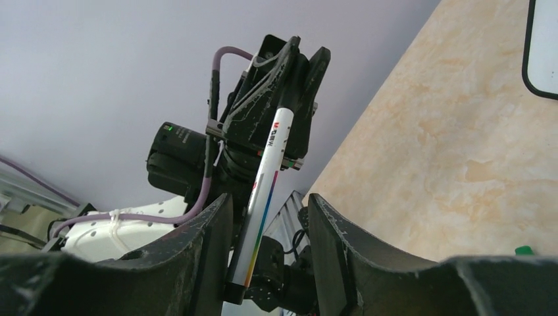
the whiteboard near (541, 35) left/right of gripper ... right
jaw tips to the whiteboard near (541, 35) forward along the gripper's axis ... 179 millimetres
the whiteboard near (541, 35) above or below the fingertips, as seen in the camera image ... above
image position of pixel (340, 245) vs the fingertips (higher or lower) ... lower
